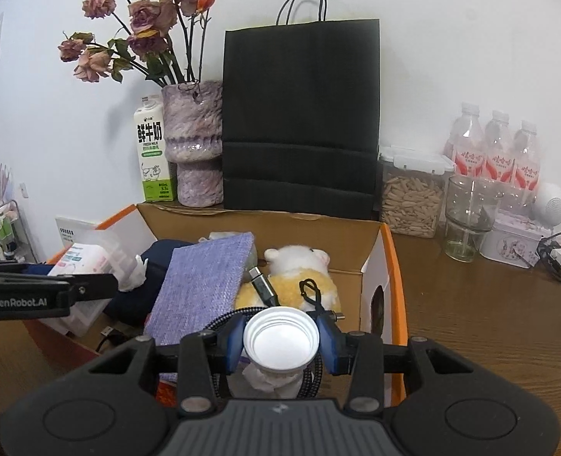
depth gap the spot at pixel (477, 263) vs the white paper cup near (280, 341):
227 millimetres.
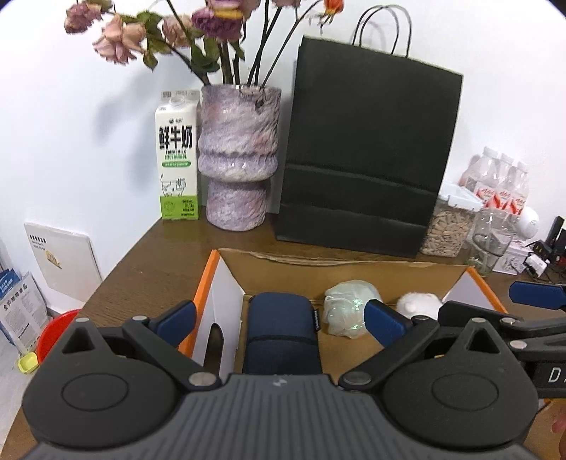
depth gap the milk carton near (177, 156) vs the dark blue pouch near (281, 333):
171 millimetres.
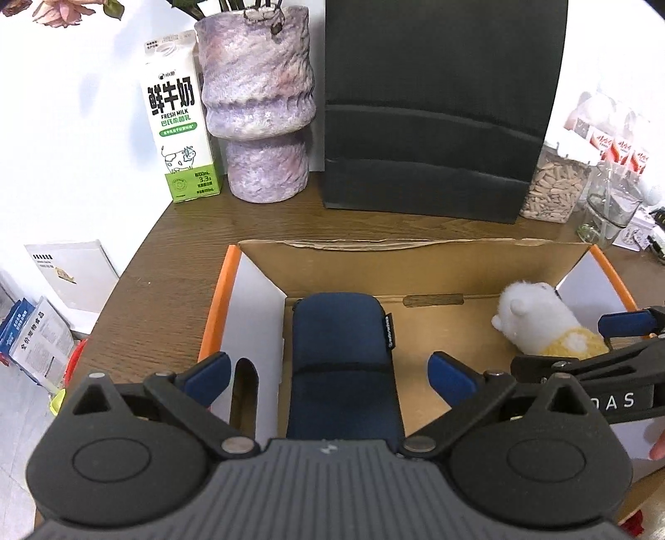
depth gap the wooden bench near (187, 233) vs the cardboard box near (416, 258):
115 millimetres.
